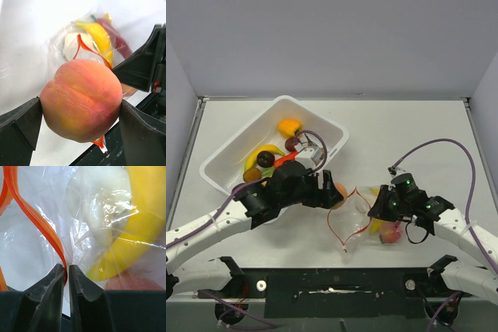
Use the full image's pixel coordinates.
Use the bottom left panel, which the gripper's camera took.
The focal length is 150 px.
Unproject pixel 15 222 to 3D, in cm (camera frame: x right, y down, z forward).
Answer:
(-12.2, -4.8, 25.8)

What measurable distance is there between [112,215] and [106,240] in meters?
0.030

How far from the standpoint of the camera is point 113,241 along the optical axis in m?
0.178

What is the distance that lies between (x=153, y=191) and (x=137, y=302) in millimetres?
135

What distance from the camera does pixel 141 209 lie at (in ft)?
0.487

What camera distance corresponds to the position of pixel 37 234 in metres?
0.244

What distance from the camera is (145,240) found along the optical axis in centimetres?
16.5

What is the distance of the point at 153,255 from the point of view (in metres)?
0.174

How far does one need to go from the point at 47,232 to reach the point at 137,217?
9.1 centimetres

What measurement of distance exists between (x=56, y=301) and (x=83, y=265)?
11.4cm

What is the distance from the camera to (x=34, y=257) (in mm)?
264

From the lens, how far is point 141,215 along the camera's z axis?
0.150 metres

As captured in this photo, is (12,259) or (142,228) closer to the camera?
(142,228)

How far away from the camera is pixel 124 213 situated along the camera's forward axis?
170mm

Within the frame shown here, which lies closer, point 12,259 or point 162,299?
point 162,299

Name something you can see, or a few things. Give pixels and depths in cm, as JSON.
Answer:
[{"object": "banana", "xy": [148, 218], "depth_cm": 15.0}]

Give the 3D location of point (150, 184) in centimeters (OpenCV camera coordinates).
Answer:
(6.0, -5.8, 14.0)
